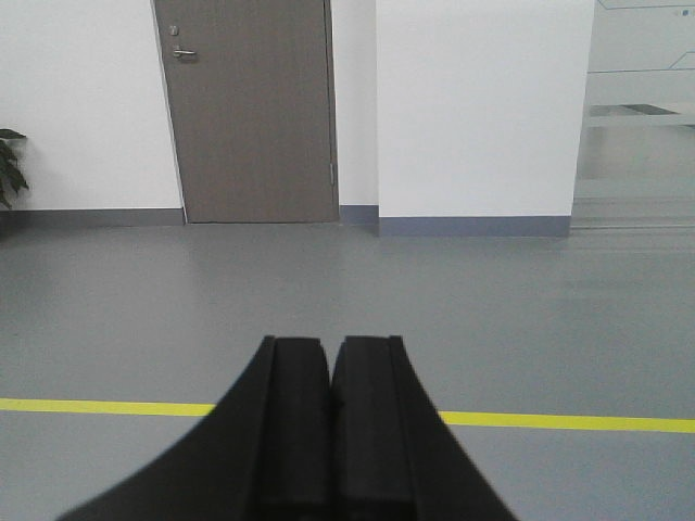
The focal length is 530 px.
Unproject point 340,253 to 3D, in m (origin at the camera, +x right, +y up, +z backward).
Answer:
(0.030, -0.087, -2.657)

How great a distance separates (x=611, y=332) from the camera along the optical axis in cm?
185.3

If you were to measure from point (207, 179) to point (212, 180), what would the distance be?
2.6 centimetres

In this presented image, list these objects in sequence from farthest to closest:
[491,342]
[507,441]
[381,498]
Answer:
[491,342] → [507,441] → [381,498]

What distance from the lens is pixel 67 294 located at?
2371 millimetres

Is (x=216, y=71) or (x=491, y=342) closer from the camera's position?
(x=491, y=342)

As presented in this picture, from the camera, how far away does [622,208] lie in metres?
2.785

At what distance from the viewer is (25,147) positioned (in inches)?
123.77

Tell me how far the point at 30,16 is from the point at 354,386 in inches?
135.24

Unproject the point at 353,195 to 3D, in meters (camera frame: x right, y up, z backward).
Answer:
(0.108, 0.227, -3.042)

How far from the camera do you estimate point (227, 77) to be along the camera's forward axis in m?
2.890

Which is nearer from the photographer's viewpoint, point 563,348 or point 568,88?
point 563,348

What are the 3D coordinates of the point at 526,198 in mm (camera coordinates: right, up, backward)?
(962, 190, -2708)

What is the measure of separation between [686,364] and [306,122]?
2.034m

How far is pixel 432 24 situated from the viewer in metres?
2.479

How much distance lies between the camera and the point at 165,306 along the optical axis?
7.233ft

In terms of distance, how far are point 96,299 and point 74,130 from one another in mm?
1250

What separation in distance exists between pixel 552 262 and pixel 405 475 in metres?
2.541

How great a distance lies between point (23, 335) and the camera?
6.700 ft

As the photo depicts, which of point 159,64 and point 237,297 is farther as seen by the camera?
point 159,64

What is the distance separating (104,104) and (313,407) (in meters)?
3.261

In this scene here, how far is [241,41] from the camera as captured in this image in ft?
9.248

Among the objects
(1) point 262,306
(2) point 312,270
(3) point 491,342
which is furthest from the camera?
(2) point 312,270
